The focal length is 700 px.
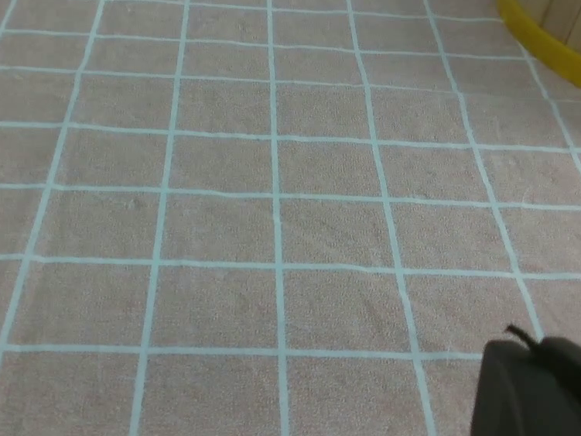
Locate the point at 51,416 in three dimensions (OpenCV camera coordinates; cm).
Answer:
(-7.5, 6.3, 21.8)

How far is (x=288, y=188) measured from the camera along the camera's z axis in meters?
0.304

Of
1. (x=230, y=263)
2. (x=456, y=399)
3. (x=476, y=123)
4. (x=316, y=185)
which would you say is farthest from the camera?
(x=476, y=123)

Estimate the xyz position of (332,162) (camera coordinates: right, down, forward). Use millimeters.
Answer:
(19, -25, 320)

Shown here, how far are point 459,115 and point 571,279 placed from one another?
106 mm

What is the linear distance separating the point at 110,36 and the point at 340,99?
130mm

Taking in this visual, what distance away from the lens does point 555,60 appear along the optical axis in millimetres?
388

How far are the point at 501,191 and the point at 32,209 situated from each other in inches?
7.95

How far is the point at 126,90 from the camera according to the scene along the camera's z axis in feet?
1.118

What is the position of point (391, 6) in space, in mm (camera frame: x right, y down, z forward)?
(61, -128, 426)

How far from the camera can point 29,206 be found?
0.280 metres

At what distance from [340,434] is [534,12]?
27.7 cm

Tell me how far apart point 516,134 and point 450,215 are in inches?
2.89

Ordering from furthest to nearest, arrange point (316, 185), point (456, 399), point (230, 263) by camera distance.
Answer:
point (316, 185), point (230, 263), point (456, 399)

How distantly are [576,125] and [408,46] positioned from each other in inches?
3.89

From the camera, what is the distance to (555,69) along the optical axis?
0.390 metres

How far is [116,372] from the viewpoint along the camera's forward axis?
23.1cm

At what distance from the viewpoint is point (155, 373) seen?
23.3 centimetres

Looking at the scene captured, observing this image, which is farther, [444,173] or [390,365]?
[444,173]

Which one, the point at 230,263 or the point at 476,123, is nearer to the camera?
the point at 230,263

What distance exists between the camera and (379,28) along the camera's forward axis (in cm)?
40.7

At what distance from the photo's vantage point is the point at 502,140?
344 millimetres

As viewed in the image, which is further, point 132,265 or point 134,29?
point 134,29
